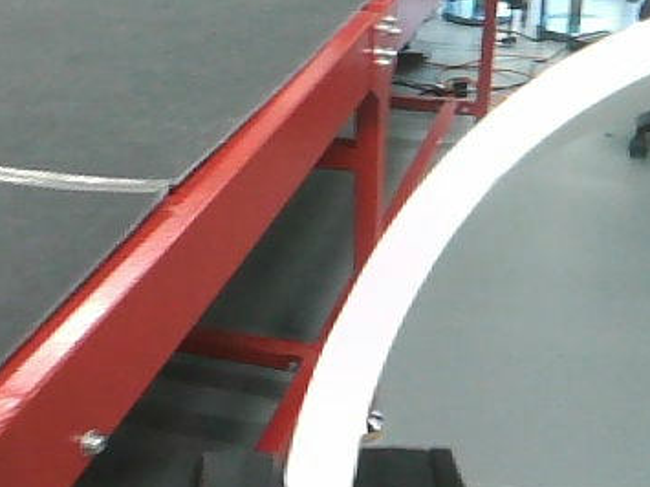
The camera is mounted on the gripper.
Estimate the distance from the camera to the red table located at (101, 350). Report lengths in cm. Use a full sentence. From the look of it, the red table located at (101, 350) is 62.0 centimeters from the camera.
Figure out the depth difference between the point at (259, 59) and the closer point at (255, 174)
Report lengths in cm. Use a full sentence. The range offset of the point at (259, 59) beyond the point at (255, 174) is 18.8 centimeters.
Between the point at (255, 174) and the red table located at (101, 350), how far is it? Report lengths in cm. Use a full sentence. The segment joining the red table located at (101, 350) and the point at (255, 174) has a length of 30.8 centimeters.
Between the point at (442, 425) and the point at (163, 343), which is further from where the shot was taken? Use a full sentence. Of the point at (163, 343) and the point at (442, 425), the more distant from the viewpoint is the point at (163, 343).
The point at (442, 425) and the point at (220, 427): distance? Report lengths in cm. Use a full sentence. Measured point to point, the point at (442, 425) and the point at (220, 427) are 284.8 centimeters apart.
